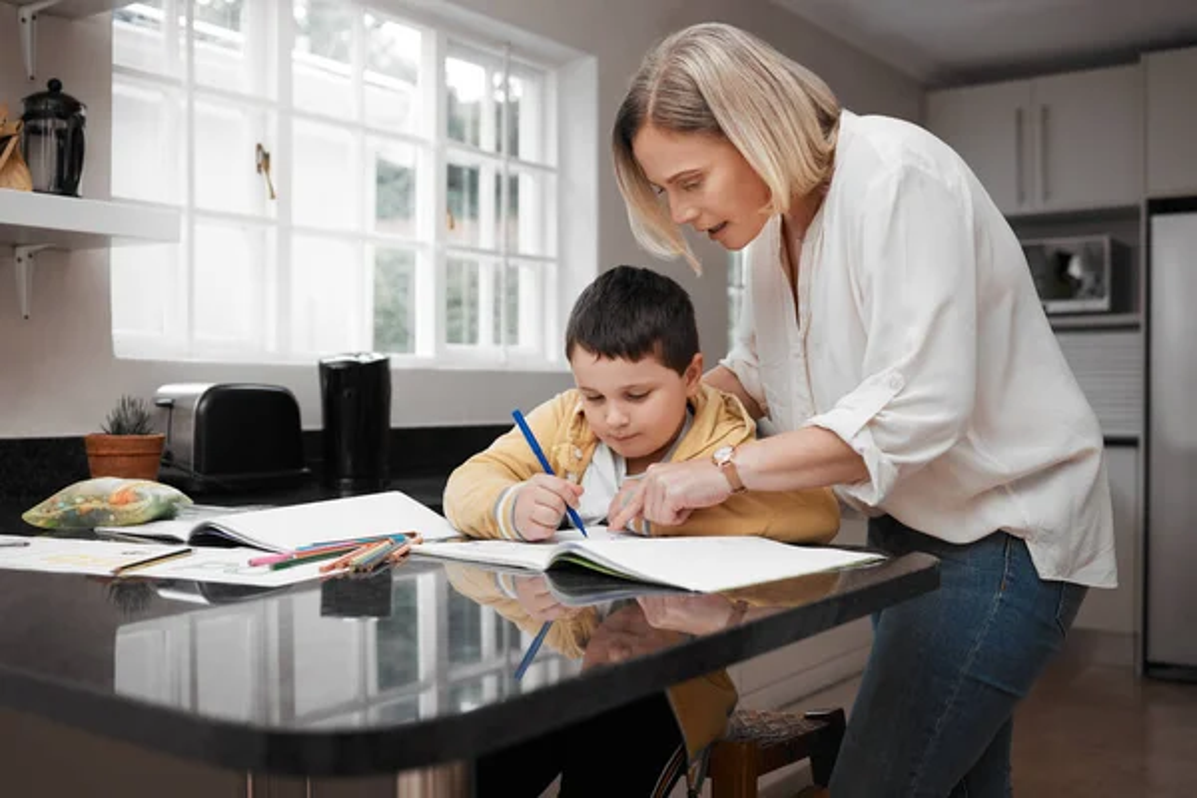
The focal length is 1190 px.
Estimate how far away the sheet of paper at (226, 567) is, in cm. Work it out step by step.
Edge pixels: (128, 572), (326, 561)
Actual span ~ 18.0 cm
Span in the image = sqrt((326 - 128)**2 + (572 - 561)**2) = 198 px
Distance = focal length * actual span / span in the image = 1190 * 18.0 / 198 = 108.2 cm
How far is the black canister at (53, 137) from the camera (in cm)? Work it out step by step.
Edge pixels: (57, 78), (51, 194)
Actual span ~ 19.5 cm
Span in the image = sqrt((57 - 51)**2 + (194 - 78)**2) = 116 px
Distance = focal length * actual span / span in the image = 1190 * 19.5 / 116 = 200.0 cm
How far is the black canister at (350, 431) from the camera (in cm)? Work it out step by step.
Edge pixels: (354, 353), (361, 492)
Actual span ~ 29.4 cm
Span in the image = sqrt((361 - 354)**2 + (492 - 353)**2) = 139 px
Distance = focal length * actual span / span in the image = 1190 * 29.4 / 139 = 251.7 cm
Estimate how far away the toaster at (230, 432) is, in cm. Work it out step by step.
Edge pixels: (164, 439), (304, 439)
Actual span ~ 26.3 cm
Span in the image = 304 - 164 = 140 px
Distance = focal length * actual span / span in the image = 1190 * 26.3 / 140 = 223.6 cm
